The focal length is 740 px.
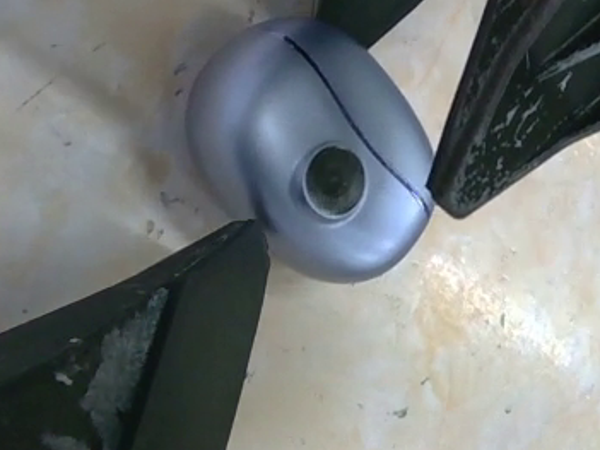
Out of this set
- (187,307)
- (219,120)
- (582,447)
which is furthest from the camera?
(582,447)

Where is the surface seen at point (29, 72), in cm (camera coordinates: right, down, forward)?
(-5.0, -3.0, 15.3)

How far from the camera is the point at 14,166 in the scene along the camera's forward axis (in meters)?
0.153

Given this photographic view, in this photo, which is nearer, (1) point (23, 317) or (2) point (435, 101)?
(1) point (23, 317)

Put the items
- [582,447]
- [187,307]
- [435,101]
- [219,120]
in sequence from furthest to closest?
[582,447], [435,101], [219,120], [187,307]

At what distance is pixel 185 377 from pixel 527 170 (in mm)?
76

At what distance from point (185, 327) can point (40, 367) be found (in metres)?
0.033

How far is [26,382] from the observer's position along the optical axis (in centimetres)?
8.3

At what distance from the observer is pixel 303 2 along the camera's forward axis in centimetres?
18.5

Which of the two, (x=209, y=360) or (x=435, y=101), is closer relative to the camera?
(x=209, y=360)

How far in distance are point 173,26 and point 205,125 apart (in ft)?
0.089

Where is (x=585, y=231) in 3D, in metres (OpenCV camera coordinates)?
(0.102, 0.003, 0.253)

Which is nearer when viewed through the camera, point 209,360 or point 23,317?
point 209,360

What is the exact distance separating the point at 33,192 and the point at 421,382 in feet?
0.372

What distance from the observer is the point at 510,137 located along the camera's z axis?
0.138 metres

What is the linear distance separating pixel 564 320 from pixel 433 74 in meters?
0.101

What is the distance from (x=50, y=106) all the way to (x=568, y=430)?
0.638 feet

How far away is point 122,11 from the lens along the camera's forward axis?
0.162m

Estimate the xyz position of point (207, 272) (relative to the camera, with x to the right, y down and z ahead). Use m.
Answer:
(-0.014, 0.007, 0.127)

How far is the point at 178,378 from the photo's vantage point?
0.118m

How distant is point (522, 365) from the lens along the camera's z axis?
9.28 inches

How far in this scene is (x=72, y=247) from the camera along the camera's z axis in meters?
0.160

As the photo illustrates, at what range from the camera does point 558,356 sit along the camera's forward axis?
24.7 centimetres
